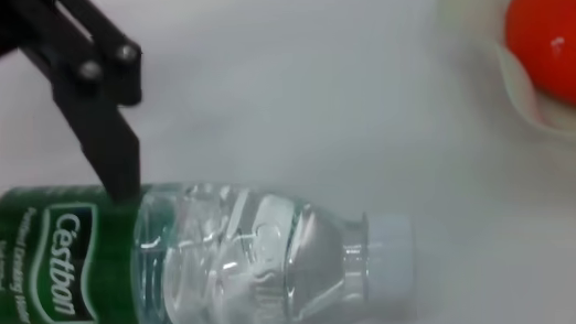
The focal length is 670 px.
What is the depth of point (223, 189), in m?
0.250
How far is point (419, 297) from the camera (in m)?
0.276
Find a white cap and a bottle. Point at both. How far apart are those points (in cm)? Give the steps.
White cap: at (391, 237), depth: about 24.3 cm
Bottle: at (202, 262), depth: about 23.3 cm
Offset across the image: about 6.7 cm
Depth offset = 24.3 - 23.3 = 1.0 cm
Distance = sqrt(offset across the image^2 + depth offset^2) = sqrt(6.7^2 + 1.0^2) = 6.8 cm
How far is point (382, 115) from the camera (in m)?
0.341
